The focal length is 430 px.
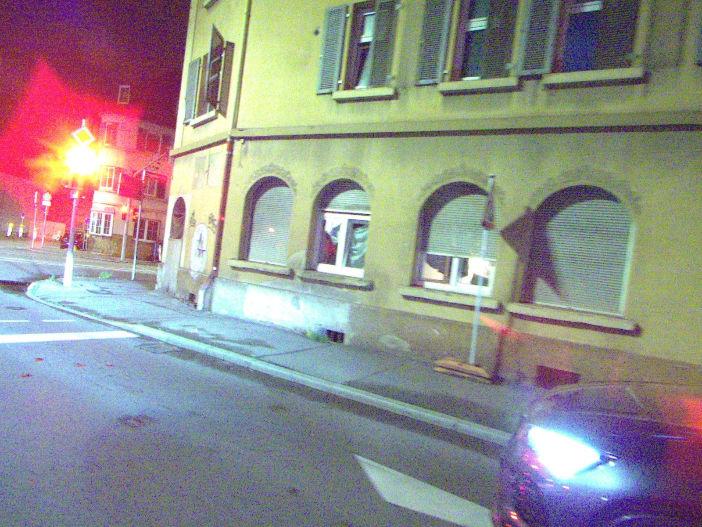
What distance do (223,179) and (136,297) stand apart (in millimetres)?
3917

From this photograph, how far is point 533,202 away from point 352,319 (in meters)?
3.61

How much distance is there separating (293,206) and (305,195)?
0.45 m

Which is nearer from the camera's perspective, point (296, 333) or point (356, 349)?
point (356, 349)

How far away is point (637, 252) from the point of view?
19.8 ft

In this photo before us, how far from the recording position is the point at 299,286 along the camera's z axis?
8.69 meters

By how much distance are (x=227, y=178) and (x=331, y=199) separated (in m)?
2.65

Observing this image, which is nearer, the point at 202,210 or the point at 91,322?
the point at 91,322

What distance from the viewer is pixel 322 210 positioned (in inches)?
347

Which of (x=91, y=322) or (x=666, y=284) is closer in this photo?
(x=666, y=284)

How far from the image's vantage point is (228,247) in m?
9.68

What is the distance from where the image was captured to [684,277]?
19.0 feet

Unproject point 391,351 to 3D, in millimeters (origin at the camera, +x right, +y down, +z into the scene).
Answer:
(714, 1499, 7608)

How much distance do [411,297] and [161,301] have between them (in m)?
6.81

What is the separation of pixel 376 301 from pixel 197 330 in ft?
10.6

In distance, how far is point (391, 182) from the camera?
784 cm

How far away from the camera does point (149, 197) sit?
32068 mm

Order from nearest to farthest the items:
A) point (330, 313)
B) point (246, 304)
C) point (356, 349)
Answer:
point (356, 349)
point (330, 313)
point (246, 304)

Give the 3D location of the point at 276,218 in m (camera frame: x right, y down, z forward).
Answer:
(-1.60, -0.93, 9.33)

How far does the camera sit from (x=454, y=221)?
747cm

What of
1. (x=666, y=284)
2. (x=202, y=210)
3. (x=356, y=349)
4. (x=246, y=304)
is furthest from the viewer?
(x=202, y=210)

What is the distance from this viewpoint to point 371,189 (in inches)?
315

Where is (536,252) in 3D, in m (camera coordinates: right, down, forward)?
(2.94, -0.16, 6.83)
